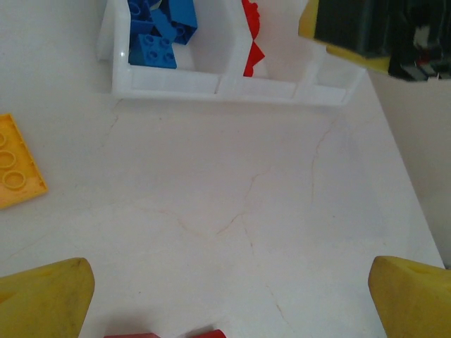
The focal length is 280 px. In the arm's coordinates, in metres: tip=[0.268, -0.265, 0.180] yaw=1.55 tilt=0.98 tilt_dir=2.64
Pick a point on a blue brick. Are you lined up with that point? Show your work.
Blue brick: at (151, 51)
Spot straight below the gripper: (113, 276)
Offset right in the image ≈ -0.006 m (measured in the arm's xy plane; from this camera angle, the point appears right of the landing spot)
Offset up in the image ≈ 0.188 m
Image right, in the arm's axes = (cos(yaw), sin(yaw)) = (cos(1.55), sin(1.55)) = (0.021, 1.000)
Image up, in the arm's axes = (-sin(yaw), cos(yaw)) = (-1.000, 0.021)
Move = offset right × image right + offset up × image up = -0.006 × (0.021, 1.000) + 0.188 × (-1.000, 0.021) = (-0.188, -0.002) m
New position = tip + move = (0.268, -0.265) + (-0.188, -0.002) = (0.080, -0.267) m
Distance to move = √((-0.188)² + (-0.002)²) = 0.188 m
Lined up (within 0.02 m)? 0.188 ≥ 0.02, so no
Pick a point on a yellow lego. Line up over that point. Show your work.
Yellow lego: at (22, 183)
Spot straight below the gripper: (113, 276)
Offset right in the image ≈ -0.073 m
Offset up in the image ≈ 0.060 m
Image right, in the arm's axes = (cos(yaw), sin(yaw)) = (cos(1.55), sin(1.55)) = (0.021, 1.000)
Image up, in the arm's axes = (-sin(yaw), cos(yaw)) = (-1.000, 0.021)
Move = offset right × image right + offset up × image up = -0.073 × (0.021, 1.000) + 0.060 × (-1.000, 0.021) = (-0.062, -0.072) m
New position = tip + move = (0.268, -0.265) + (-0.062, -0.072) = (0.206, -0.337) m
Distance to move = √((-0.062)² + (-0.072)²) = 0.095 m
Already lined up (within 0.02 m)? 0.095 ≥ 0.02, so no
